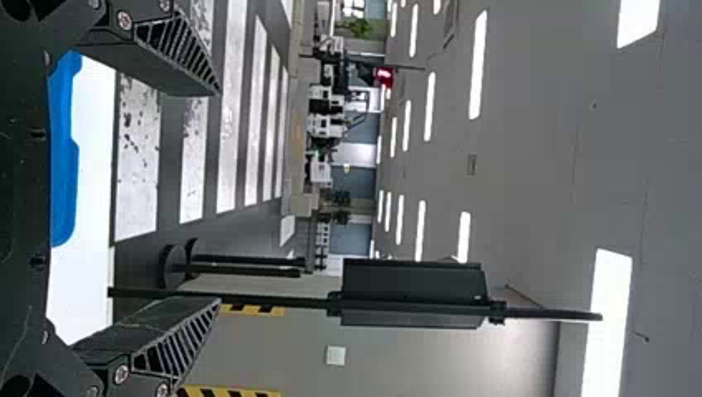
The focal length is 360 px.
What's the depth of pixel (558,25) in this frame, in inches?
103.6 in
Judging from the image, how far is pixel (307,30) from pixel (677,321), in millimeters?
6725 mm
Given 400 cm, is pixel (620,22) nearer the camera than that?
yep
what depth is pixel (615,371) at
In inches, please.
73.5 in
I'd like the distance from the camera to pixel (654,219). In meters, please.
1.719 m
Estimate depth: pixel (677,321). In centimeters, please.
156.5 cm
